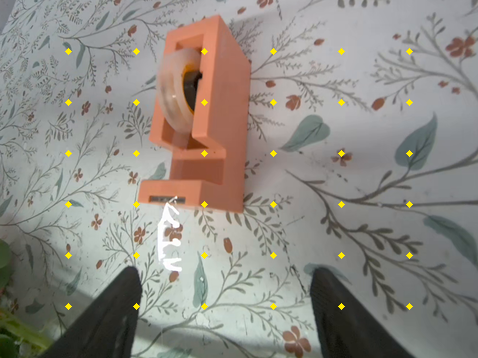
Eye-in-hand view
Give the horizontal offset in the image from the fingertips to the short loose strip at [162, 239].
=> Left 5.3 centimeters.
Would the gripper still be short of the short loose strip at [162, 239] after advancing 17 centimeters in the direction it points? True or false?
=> False.
